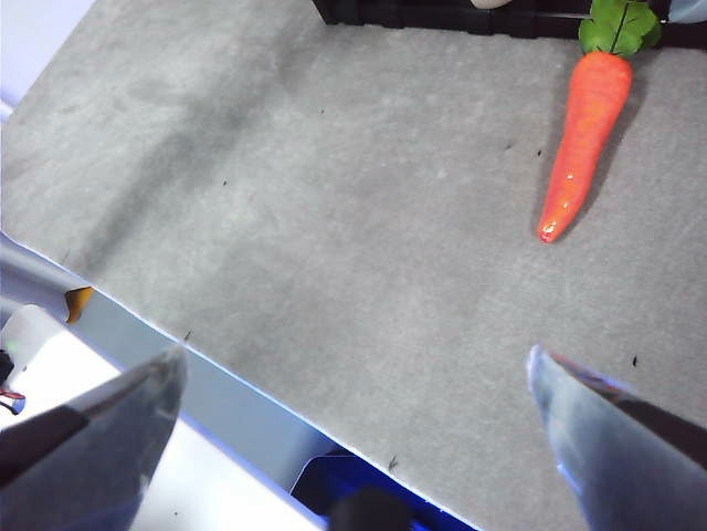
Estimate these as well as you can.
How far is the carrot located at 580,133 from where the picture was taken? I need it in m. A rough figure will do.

0.34

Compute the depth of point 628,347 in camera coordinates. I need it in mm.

304

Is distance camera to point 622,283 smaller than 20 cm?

no

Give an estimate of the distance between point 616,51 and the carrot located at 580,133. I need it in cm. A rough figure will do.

7

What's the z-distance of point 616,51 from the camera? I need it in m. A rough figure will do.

0.35

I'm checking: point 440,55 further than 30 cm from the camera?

yes

